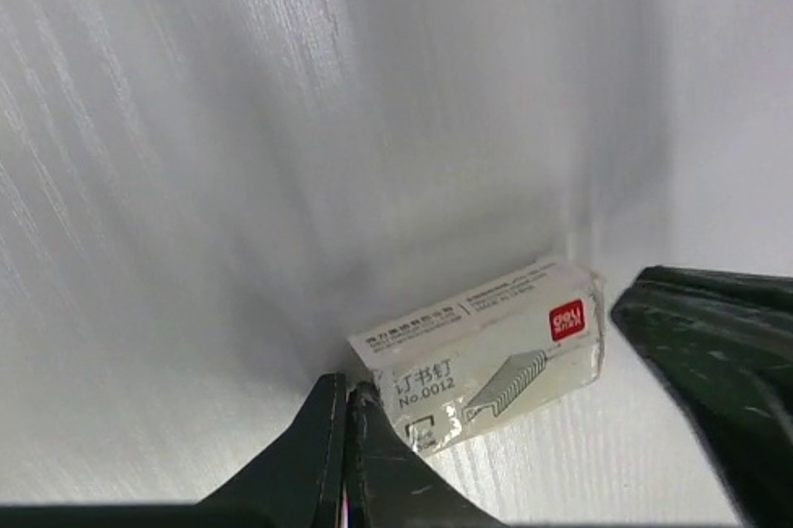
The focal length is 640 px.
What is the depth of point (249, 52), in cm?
10.9
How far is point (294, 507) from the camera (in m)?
0.08
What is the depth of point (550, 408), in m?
0.18
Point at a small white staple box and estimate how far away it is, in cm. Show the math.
Pixel: (470, 363)
Opposite edges: (468, 291), (518, 414)
Span in the image = sqrt((518 - 468)^2 + (414 - 291)^2) = 133 px
Real span: about 3.1 cm
Depth = focal length * real span / span in the image = 640 * 3.1 / 133 = 14.9 cm
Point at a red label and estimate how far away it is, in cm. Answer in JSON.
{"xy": [564, 319], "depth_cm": 14.2}
